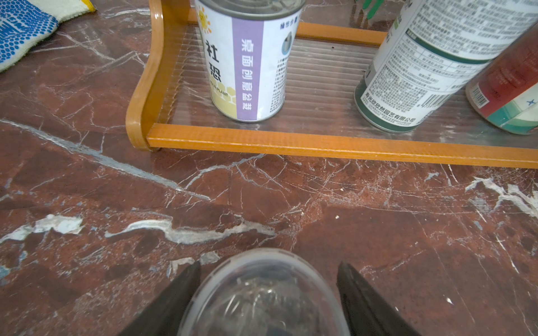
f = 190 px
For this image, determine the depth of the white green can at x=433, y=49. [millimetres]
129 mm
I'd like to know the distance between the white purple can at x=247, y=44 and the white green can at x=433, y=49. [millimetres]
126 mm
